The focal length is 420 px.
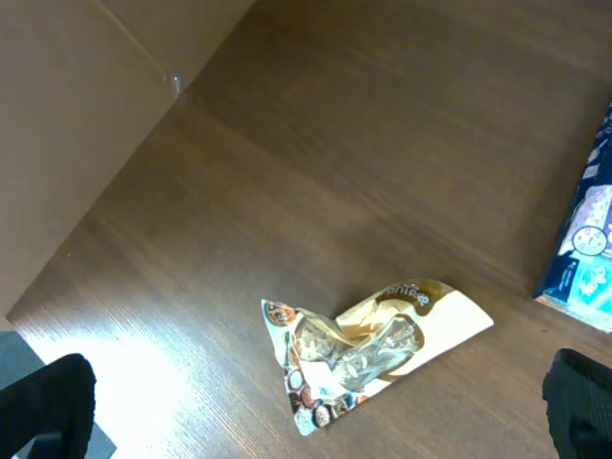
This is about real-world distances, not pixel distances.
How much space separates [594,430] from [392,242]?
38.0cm

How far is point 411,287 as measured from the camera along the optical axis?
39.6cm

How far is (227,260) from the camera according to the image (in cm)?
50.9

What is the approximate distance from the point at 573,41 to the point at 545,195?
0.199m

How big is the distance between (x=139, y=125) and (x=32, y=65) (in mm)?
152

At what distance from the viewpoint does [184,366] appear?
0.486m

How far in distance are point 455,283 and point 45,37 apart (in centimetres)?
48.8

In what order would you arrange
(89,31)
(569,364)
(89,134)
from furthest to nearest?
(89,134) > (89,31) > (569,364)

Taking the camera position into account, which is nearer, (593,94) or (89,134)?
(593,94)

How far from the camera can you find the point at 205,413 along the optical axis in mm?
462

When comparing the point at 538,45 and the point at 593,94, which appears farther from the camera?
the point at 538,45

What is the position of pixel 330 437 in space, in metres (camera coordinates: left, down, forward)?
(-0.025, 0.211, 0.415)

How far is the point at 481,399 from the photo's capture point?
15.10 inches

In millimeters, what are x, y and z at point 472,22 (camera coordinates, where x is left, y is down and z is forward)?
(-210, -262, 506)

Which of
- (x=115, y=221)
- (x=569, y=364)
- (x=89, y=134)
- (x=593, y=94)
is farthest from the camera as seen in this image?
(x=115, y=221)

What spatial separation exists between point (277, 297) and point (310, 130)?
21.3cm

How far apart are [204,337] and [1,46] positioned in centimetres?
35.2

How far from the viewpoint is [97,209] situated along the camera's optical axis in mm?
592

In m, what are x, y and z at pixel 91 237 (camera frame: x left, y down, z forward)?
(0.289, 0.011, 0.581)

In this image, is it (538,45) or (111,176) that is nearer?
(538,45)

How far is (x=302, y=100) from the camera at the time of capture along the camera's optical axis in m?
0.545

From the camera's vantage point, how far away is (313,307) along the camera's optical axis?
0.460 metres

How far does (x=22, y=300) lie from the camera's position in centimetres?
58.4
